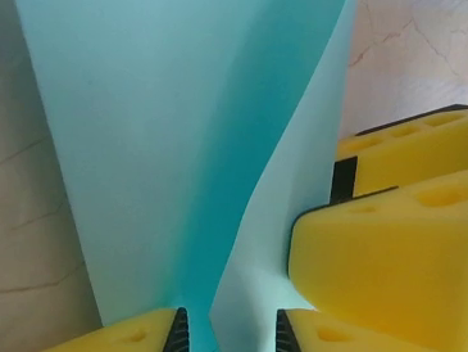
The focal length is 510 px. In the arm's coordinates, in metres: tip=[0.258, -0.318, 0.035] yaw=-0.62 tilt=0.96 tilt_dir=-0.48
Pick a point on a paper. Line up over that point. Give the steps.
Paper: pixel (187, 7)
Spot straight below the gripper: (230, 333)
Error right in the picture ≈ 0.005 m (measured parallel to the ground, though from here the point appears left of the landing spot)
Error up in the picture ≈ 0.058 m
Picture right, in the arm's axes = (cos(yaw), sin(yaw)) = (cos(-0.62), sin(-0.62)) = (0.814, -0.581)
Picture up, in the arm's axes = (-sin(yaw), cos(yaw)) = (0.581, 0.814)
Move = error right × picture right + error up × picture up = 0.005 × (0.814, -0.581) + 0.058 × (0.581, 0.814) = (0.038, 0.044) m
Target = tip + move = (0.258, -0.318) + (0.038, 0.044) = (0.296, -0.274) m
Length of the move = √(0.038² + 0.044²) = 0.058 m
Already lined up (within 0.02 m)? 0.058 ≥ 0.02, so no
